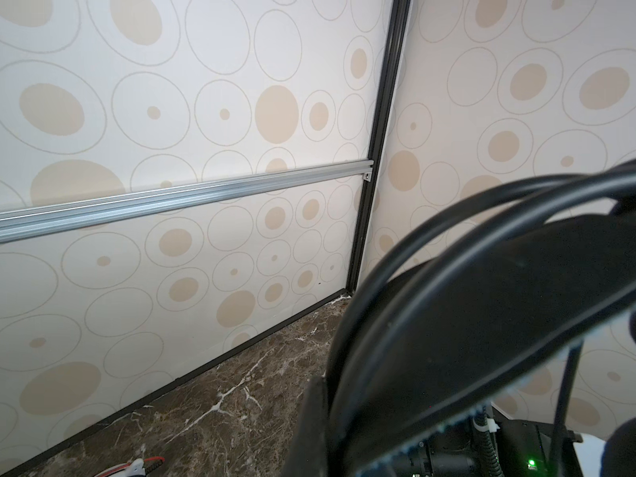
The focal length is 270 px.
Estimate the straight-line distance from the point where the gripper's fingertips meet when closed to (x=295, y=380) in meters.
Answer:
0.634

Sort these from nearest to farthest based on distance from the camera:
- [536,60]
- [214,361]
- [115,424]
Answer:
[536,60]
[115,424]
[214,361]

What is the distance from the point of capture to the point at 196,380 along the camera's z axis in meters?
0.648

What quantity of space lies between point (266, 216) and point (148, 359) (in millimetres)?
389

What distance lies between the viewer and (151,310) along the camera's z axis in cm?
57.0

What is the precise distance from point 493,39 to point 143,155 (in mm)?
681

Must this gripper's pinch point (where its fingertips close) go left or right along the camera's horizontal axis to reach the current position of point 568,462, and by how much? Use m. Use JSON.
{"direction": "right", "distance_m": 0.223}

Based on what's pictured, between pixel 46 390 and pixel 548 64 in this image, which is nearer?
pixel 548 64

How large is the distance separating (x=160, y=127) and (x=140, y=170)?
0.074 meters

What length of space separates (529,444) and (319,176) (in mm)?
565

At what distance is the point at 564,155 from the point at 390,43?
458 mm

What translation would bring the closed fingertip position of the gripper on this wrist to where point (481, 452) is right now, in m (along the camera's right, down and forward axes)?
(0.149, 0.136, 0.148)

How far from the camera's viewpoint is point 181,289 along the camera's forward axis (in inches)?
23.39

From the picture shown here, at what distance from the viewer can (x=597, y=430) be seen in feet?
1.729

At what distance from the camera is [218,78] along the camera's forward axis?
1.535ft

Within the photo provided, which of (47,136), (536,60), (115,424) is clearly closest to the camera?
(47,136)

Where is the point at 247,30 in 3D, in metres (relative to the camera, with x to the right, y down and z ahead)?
(-0.120, -0.334, 0.466)

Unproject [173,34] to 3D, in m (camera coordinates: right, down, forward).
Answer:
(-0.213, -0.282, 0.408)

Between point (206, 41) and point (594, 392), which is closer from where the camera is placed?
point (206, 41)

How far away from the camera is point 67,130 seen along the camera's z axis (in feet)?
1.259

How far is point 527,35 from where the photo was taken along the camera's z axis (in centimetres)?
47.2

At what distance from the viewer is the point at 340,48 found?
1.945ft

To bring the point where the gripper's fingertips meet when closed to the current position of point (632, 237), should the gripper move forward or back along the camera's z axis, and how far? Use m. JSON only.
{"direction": "back", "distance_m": 0.036}

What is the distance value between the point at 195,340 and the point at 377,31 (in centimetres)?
82.4

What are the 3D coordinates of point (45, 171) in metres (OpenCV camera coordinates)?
(-0.370, -0.086, 0.387)

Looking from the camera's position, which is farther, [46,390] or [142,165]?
[46,390]

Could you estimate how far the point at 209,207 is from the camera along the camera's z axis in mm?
557
